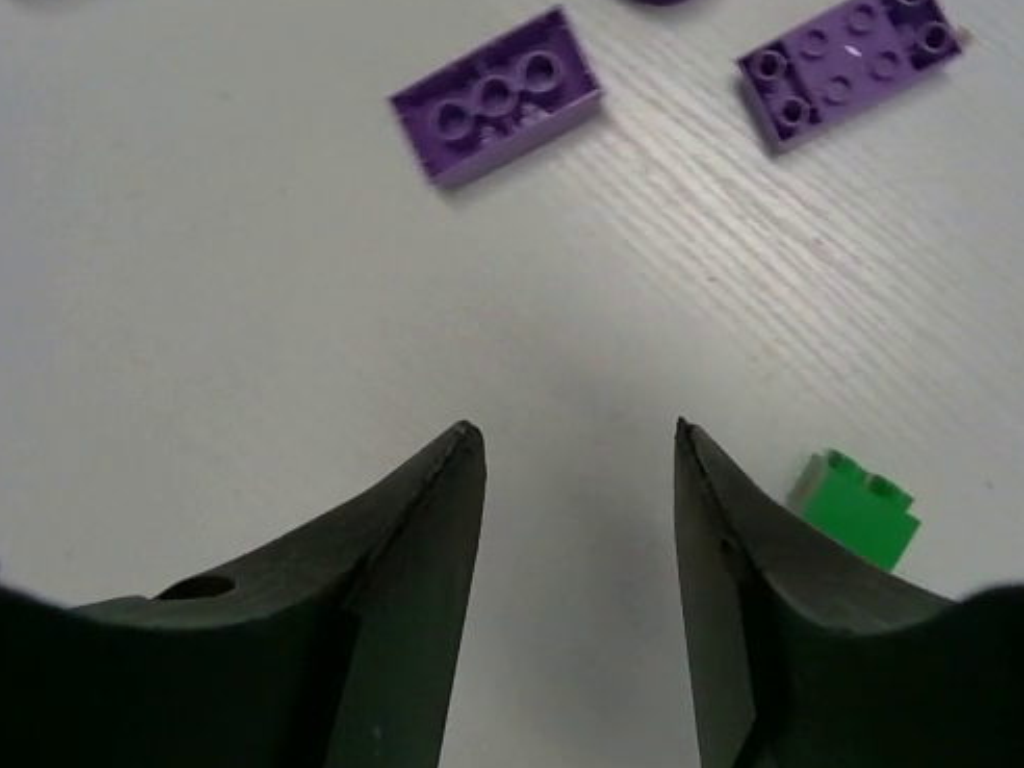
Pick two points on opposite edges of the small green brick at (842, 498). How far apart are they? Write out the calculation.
Actual size ≈ 3.8 cm
Edge pixels: (803, 473), (910, 541)
Size in the image = √((910 - 803)² + (541 - 473)²) = 127 px
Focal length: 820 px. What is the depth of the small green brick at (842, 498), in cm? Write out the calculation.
Distance = focal length × actual size / size in the image = 820 × 3.8 / 127 = 24.5 cm
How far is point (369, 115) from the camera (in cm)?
28.6
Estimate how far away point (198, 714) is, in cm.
5.2
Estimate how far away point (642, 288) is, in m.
0.28
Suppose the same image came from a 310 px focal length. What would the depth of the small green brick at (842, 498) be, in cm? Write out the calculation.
Distance = focal length × actual size / size in the image = 310 × 3.8 / 127 = 9.3 cm
